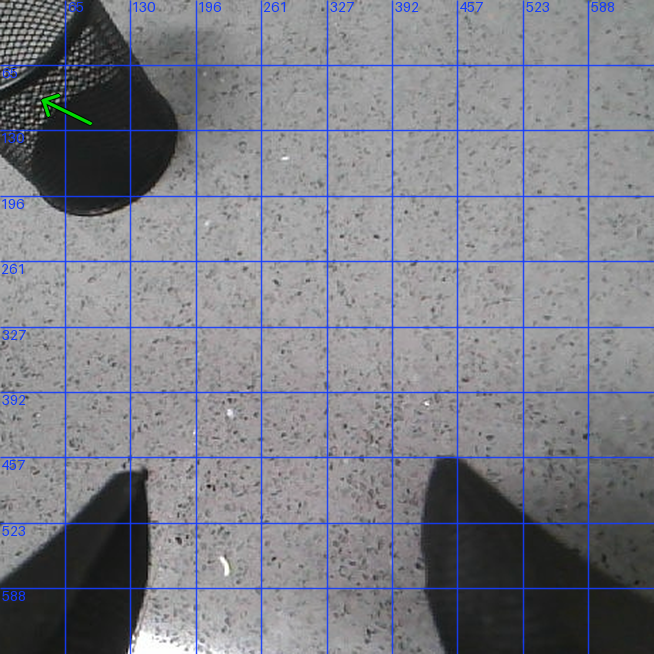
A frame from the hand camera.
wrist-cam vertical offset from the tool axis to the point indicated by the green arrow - 5.7cm up
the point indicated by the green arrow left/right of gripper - left
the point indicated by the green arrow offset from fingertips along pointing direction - 20.2cm
